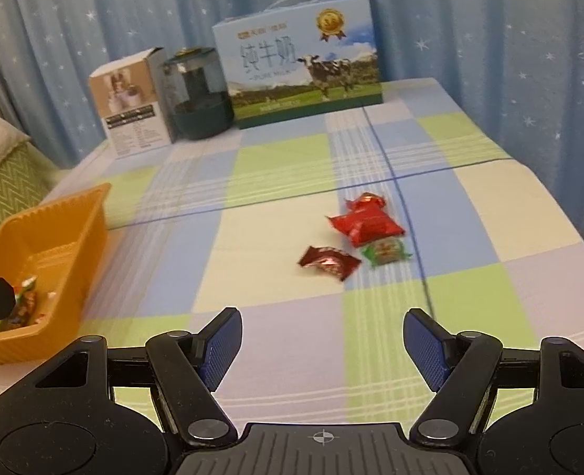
Depth of the loose snacks at pixel 362,235 from the viewer?
=> 373 mm
If you stretched a string from the desk at pixel 508,279 straight to the loose snacks at pixel 362,235, how long would it be?
=> 144 mm
What depth does the camera see the desk at pixel 508,279 at?
=> 308 mm
Calculate the distance from the spot at pixel 330,388 to the spot at pixel 27,100.
=> 1609 mm
